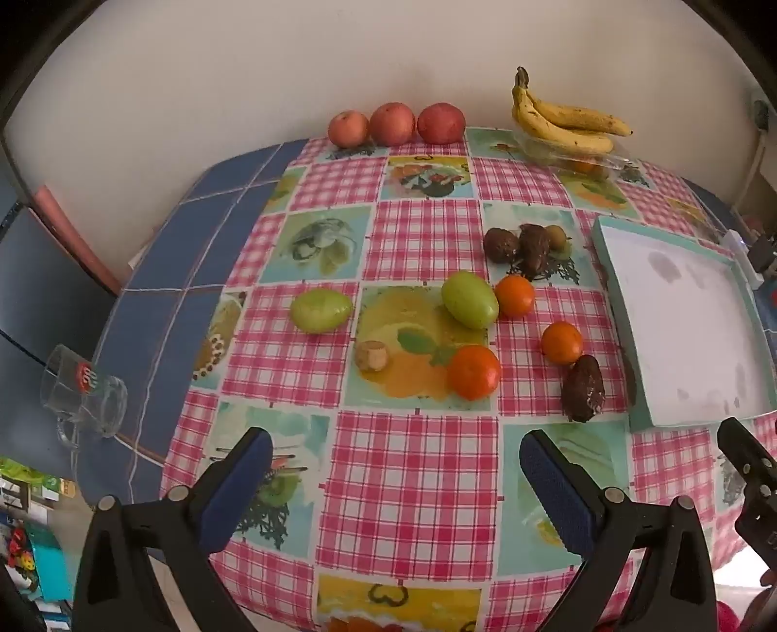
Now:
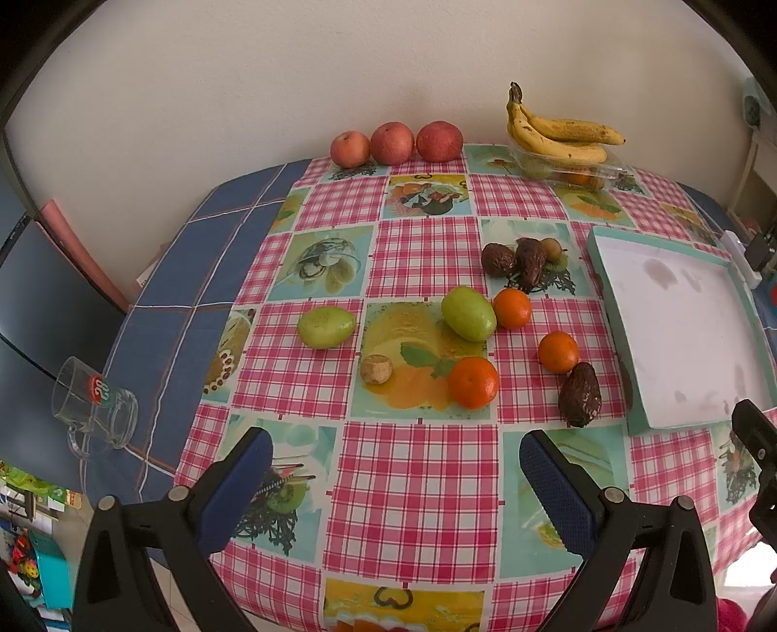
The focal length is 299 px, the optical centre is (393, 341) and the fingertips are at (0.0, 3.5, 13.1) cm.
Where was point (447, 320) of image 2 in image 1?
[446, 306]
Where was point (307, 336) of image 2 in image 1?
[300, 320]
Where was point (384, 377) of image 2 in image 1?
[381, 364]
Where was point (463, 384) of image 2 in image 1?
[463, 373]
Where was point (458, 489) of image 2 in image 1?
[456, 483]
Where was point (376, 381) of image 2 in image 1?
[371, 368]
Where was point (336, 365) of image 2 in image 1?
[330, 351]
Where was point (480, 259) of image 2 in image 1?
[481, 243]
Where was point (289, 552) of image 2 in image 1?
[280, 547]
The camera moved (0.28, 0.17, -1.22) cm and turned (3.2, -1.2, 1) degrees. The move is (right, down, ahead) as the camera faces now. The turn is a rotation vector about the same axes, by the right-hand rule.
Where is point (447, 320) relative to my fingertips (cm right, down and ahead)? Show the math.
Same point in image 1: (446, 306)
Lens distortion: small
Corrected for the turn = (446, 306) rotated by (-3.2, 1.2, -1) degrees = (452, 322)
Disparity in x = 452 - 447 = 5 px, too small to triangulate
Depth by eye: about 25.4 cm
Right of the camera = (x - centre x) * depth / focal length = (447 - 393) * 25.4 / 299 = 4.6 cm
Down from the camera = (y - centre y) * depth / focal length = (320 - 341) * 25.4 / 299 = -1.8 cm
Offset = (right, down, depth) - fingertips = (4.6, -1.8, 25.4) - (0.0, 3.5, 13.1) = (4.6, -5.3, 12.3) cm
Between the fingers? no
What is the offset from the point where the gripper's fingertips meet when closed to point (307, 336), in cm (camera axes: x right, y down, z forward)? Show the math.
Same point in image 1: (300, 320)
Lens distortion: small
Corrected for the turn = (300, 320) rotated by (-3.2, 1.2, -1) degrees = (307, 338)
Disparity in y = 338 - 336 = 2 px, too small to triangulate
Depth by eye: about 25.3 cm
Right of the camera: about -7.5 cm
Down from the camera: about -0.5 cm
Offset = (right, down, depth) - fingertips = (-7.5, -0.5, 25.3) - (0.0, 3.5, 13.1) = (-7.5, -4.0, 12.2) cm
Between the fingers? no
